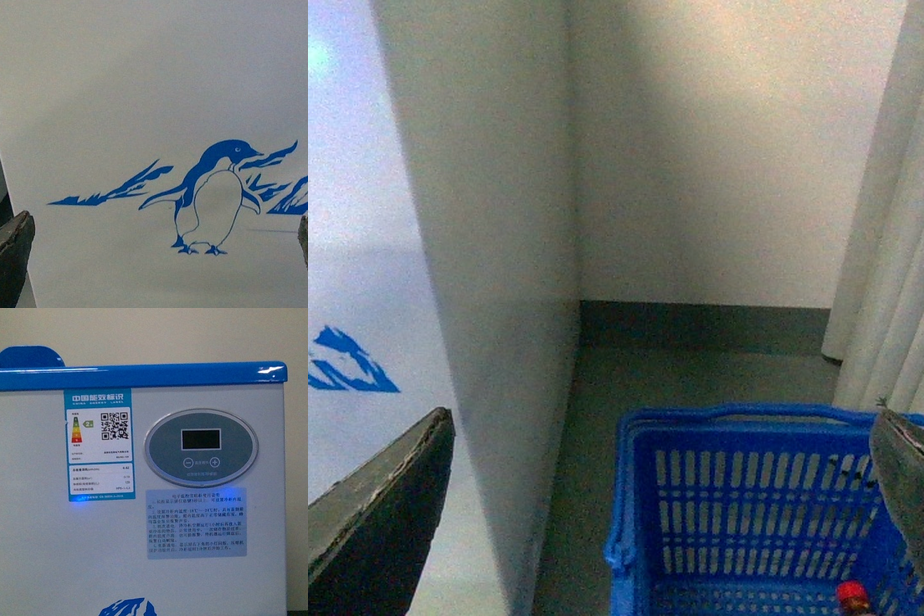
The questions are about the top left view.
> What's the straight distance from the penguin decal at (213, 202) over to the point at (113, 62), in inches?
5.6 inches
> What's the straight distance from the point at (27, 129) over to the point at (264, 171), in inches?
7.4 inches
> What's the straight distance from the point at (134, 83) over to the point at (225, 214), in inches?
5.4 inches
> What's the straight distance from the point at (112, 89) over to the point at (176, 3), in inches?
2.7 inches
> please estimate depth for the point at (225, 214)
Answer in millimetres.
289 millimetres
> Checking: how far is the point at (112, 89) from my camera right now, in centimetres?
23.4 centimetres
